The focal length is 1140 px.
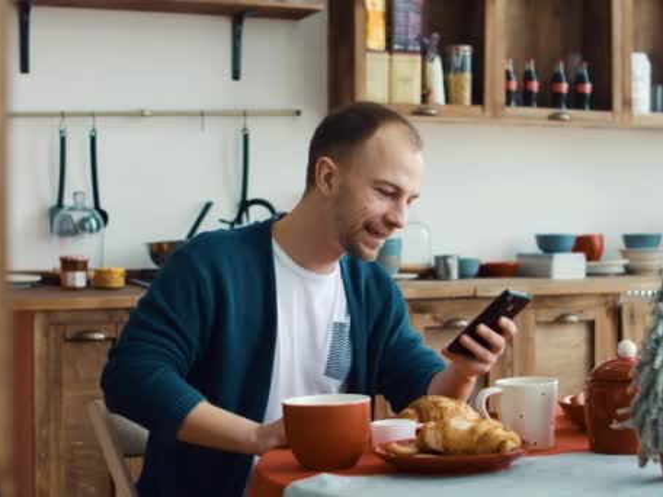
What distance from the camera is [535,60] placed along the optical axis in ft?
13.4

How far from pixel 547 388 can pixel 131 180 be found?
2364 millimetres

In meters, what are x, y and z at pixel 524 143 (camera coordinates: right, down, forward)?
(0.70, -0.38, 4.12)

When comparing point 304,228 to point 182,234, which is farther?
point 182,234

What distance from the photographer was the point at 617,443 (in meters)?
1.41

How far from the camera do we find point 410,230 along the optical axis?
3.93m

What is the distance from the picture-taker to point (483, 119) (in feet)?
12.2

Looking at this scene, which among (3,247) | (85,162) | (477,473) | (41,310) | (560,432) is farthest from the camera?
(85,162)

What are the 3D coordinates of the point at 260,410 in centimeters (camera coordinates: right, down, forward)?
(-11, 25, 175)

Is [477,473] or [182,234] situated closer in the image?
[477,473]

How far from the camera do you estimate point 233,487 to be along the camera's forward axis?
5.50 ft

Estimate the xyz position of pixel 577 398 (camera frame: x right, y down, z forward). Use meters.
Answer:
(0.36, 0.22, 1.66)

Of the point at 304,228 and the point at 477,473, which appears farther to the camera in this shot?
the point at 304,228

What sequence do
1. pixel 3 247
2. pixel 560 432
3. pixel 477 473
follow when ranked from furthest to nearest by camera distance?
1. pixel 560 432
2. pixel 477 473
3. pixel 3 247

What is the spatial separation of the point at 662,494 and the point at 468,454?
0.23m

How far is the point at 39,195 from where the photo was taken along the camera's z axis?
11.5 ft

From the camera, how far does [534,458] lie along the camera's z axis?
1404 mm

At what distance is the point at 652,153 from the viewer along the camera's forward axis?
4.31m

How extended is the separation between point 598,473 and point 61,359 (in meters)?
1.95

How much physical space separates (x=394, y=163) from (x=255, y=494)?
606mm

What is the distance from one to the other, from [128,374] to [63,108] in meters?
2.10

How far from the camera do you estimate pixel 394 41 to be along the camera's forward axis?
3.59 m

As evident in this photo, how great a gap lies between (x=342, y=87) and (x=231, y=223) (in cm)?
56
